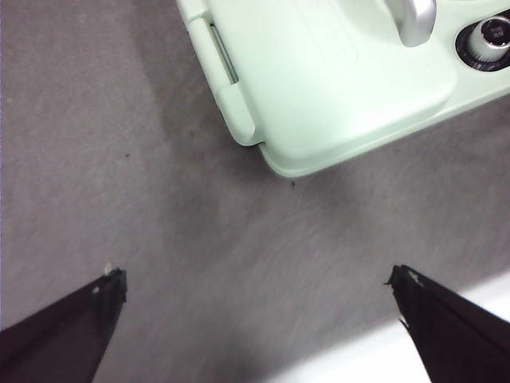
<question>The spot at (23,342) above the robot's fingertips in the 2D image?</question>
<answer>no</answer>
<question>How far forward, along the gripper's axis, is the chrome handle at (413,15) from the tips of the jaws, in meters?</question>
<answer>0.199 m</answer>
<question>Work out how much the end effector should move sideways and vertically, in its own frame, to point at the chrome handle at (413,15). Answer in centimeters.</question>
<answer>11.4 cm to the right and 10.0 cm up</answer>
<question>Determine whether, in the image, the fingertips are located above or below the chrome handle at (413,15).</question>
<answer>below</answer>
